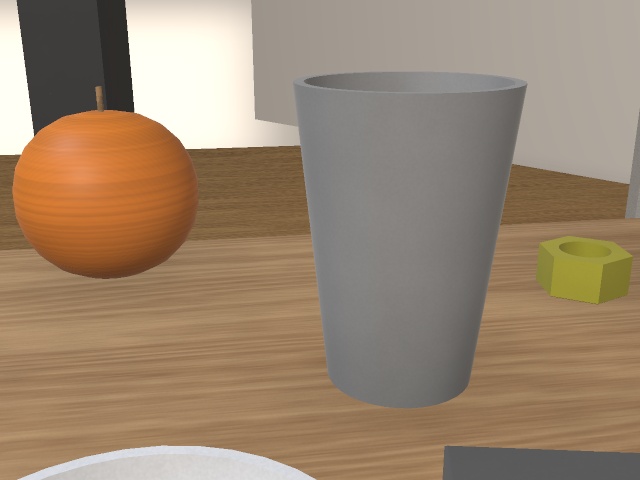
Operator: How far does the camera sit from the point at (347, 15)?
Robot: 4554 mm.
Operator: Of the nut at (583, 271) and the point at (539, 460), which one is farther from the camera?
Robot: The nut at (583, 271).
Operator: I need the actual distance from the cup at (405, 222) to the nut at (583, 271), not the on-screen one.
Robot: 127 mm.
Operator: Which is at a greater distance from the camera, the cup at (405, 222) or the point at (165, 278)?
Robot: The point at (165, 278).
